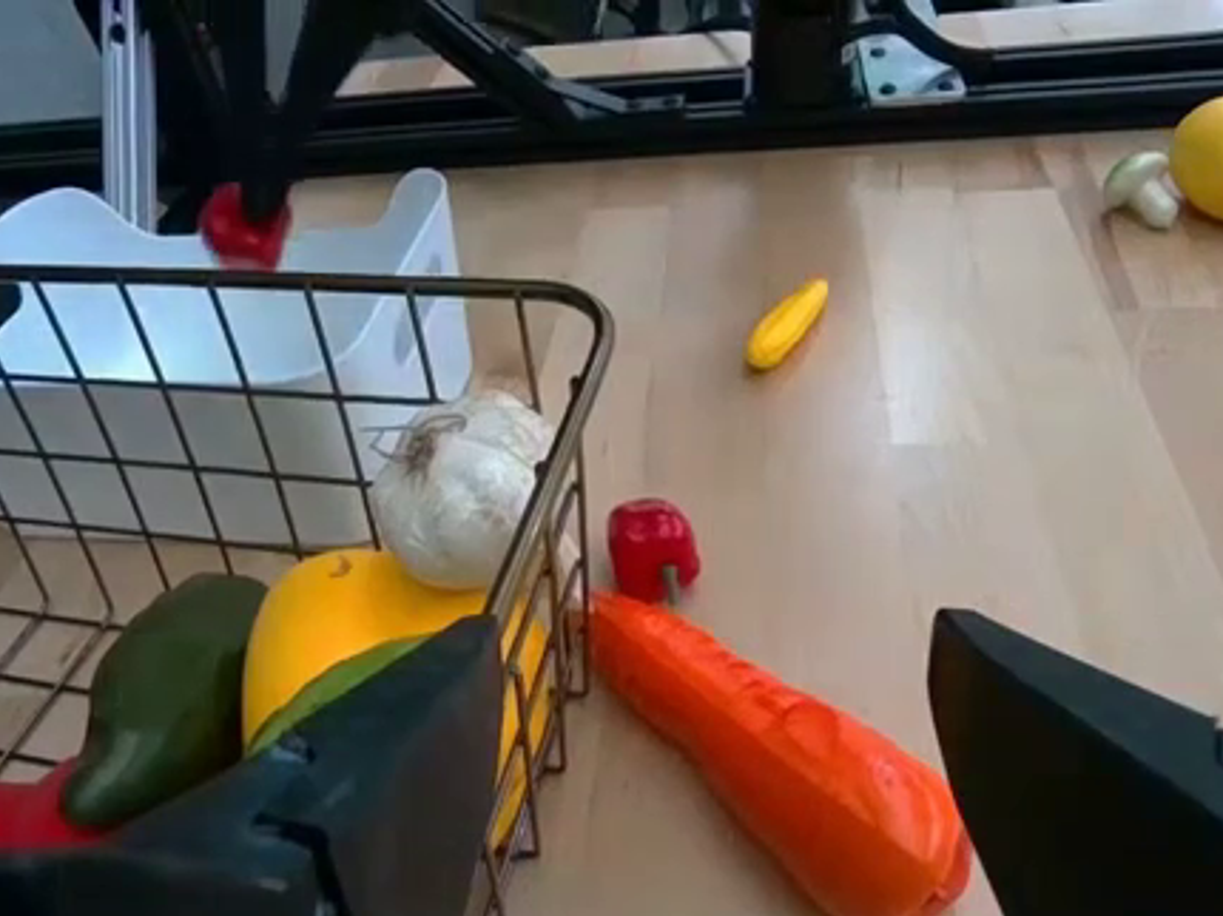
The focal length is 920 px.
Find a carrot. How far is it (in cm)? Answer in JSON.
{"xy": [772, 755], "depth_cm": 23.2}
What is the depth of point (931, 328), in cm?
40.8
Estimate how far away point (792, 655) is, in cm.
28.8
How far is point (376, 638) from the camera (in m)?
0.217
